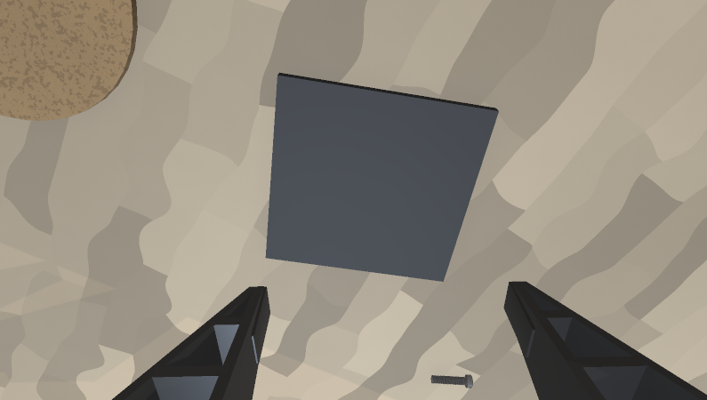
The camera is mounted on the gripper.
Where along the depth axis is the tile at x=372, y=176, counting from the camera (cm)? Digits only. 19.6
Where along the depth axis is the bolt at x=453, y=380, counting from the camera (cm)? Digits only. 26.1
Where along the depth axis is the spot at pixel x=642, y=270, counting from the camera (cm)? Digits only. 22.4
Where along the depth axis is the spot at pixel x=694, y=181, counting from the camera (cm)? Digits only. 19.8
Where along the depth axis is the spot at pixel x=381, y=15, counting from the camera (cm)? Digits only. 16.7
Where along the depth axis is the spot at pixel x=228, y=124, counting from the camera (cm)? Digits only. 19.1
